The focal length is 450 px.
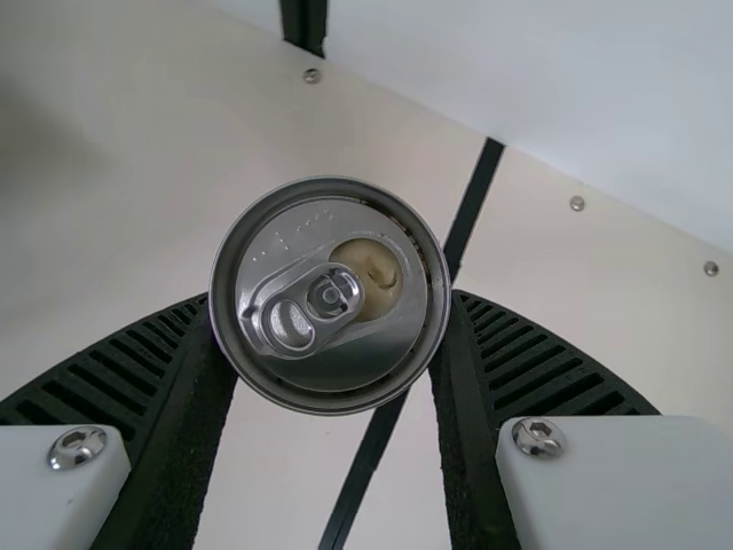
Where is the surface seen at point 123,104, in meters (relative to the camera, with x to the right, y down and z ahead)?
(-0.197, -0.137, 0.359)

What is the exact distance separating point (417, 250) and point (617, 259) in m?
0.36

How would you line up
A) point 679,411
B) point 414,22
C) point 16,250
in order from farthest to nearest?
point 679,411 > point 16,250 > point 414,22

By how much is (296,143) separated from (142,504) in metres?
0.34

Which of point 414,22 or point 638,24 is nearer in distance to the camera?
point 638,24

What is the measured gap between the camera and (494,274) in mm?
380

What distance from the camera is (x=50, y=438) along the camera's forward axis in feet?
0.21

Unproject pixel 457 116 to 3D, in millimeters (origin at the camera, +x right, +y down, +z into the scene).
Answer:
(77, -135, 382)

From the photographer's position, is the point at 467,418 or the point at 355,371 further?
the point at 355,371

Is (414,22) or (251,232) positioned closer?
(251,232)

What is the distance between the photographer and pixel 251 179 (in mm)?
365

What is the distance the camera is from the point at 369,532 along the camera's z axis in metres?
0.35

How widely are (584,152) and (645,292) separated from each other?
14.0cm

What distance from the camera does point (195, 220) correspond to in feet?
1.17

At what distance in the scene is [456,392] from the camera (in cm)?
8.3

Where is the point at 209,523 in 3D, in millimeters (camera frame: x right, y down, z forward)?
(-118, 185, 332)

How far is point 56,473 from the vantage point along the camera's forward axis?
2.32 inches

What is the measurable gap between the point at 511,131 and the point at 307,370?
13.03 inches

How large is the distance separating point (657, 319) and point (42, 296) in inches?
19.92

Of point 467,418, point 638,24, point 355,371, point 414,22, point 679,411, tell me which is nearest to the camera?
point 467,418

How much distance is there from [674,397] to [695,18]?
1.005ft

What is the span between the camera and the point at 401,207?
105 millimetres

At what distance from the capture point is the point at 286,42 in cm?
38.1
